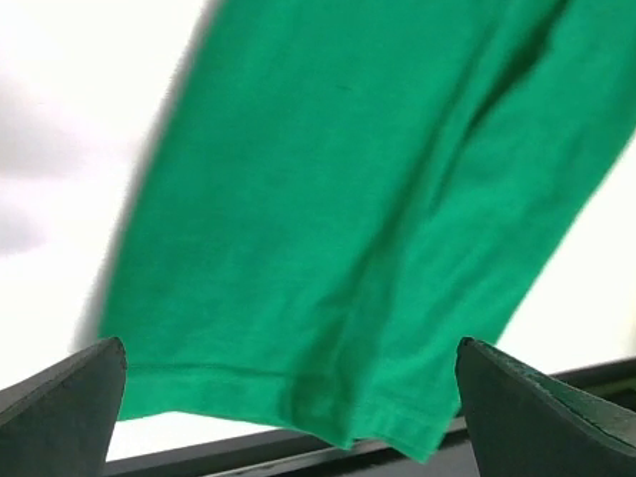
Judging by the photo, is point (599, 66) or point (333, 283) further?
point (599, 66)

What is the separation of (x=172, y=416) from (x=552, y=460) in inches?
6.39

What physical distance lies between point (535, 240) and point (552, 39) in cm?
9.8

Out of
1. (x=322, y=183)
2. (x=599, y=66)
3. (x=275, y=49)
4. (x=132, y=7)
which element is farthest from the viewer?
(x=599, y=66)

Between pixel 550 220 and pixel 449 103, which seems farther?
pixel 550 220

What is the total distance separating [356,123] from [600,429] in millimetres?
146

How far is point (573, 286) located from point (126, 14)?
28.9 cm

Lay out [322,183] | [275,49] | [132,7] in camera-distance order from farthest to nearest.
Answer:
[322,183], [275,49], [132,7]

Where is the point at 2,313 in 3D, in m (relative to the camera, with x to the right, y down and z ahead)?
(-0.099, 0.023, 0.169)

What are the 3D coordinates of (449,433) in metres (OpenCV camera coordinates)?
(0.080, 0.119, 0.335)

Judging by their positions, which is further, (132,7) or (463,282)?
(463,282)

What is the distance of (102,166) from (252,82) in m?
0.054

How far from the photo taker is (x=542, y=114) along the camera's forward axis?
259mm

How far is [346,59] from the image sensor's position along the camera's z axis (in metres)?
0.197

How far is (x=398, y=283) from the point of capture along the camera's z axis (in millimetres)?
240

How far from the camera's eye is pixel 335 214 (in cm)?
21.8

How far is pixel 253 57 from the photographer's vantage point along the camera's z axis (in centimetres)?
18.0

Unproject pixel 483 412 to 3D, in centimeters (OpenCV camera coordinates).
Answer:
(3.8, 4.0, 12.7)

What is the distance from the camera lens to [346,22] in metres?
0.192

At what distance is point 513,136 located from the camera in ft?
0.834

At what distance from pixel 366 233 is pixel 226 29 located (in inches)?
3.76

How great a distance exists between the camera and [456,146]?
23.9 centimetres

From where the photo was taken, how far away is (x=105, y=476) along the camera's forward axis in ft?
0.698
